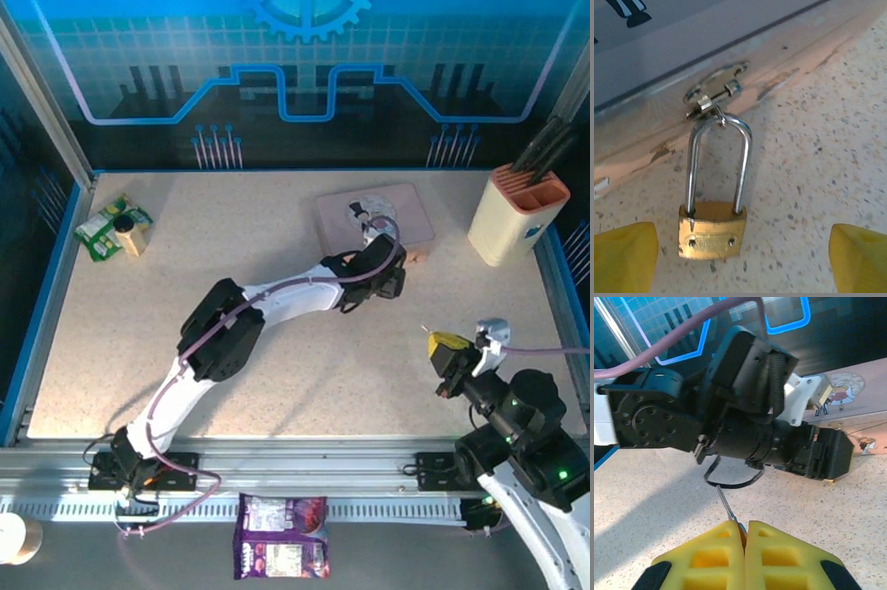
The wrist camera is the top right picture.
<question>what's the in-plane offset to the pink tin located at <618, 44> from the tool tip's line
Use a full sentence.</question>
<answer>You point straight at the pink tin located at <618, 44> after moving 32 millimetres to the left and 62 millimetres up.</answer>
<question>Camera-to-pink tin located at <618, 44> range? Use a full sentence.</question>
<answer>The pink tin located at <618, 44> has a depth from the camera of 69 millimetres.</answer>
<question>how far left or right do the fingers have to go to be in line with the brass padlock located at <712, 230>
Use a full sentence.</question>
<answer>To be in line with the brass padlock located at <712, 230>, the fingertips should slide 13 millimetres to the left.</answer>
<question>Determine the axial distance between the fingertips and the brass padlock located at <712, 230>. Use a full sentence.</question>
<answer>Measured along the approach axis, the fingertips are short of the brass padlock located at <712, 230> by 21 millimetres.</answer>
